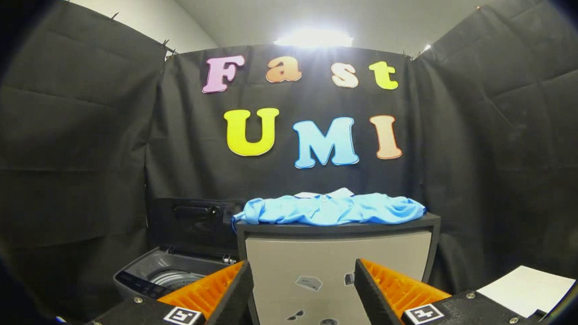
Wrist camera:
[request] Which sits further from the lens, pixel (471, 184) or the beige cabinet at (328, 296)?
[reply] pixel (471, 184)
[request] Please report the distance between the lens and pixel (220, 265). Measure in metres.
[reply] about 0.591 metres
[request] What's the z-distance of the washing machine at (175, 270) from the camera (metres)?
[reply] about 0.642 metres
